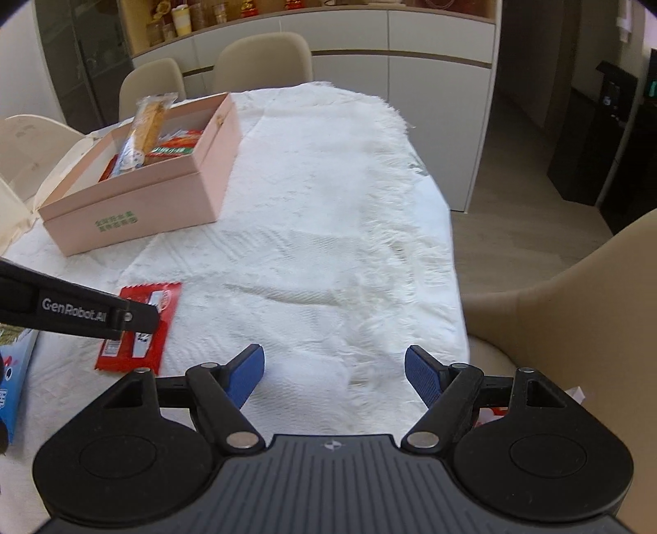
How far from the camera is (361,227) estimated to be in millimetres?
227

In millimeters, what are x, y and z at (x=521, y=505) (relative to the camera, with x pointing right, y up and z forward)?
(32, -38, 33)

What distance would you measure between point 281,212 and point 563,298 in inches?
16.02

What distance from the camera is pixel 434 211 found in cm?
24.7

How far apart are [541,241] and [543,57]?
1995mm

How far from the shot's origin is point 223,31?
920 millimetres

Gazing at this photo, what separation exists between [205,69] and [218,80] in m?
0.370

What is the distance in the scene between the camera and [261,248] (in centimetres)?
22.0

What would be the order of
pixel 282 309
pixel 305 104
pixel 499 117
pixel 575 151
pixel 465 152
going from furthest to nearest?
pixel 499 117, pixel 575 151, pixel 465 152, pixel 305 104, pixel 282 309

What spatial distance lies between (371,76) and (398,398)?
4.031 ft

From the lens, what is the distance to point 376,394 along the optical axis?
0.481 ft

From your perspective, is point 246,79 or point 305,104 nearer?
point 305,104

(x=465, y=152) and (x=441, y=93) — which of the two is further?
(x=465, y=152)

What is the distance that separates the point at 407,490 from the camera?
43 mm

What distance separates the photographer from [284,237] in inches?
8.85

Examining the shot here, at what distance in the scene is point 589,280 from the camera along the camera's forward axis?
1.002 feet

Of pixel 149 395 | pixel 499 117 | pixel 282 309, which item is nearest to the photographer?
pixel 149 395

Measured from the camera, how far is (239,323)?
0.180m

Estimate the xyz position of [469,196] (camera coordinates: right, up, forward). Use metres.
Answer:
(0.676, 0.399, 1.360)

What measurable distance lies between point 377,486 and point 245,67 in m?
1.124

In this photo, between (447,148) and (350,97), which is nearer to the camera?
(350,97)

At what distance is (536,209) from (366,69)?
47.05 inches

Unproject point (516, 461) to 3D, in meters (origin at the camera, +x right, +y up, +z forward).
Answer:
(0.036, -0.036, 0.044)
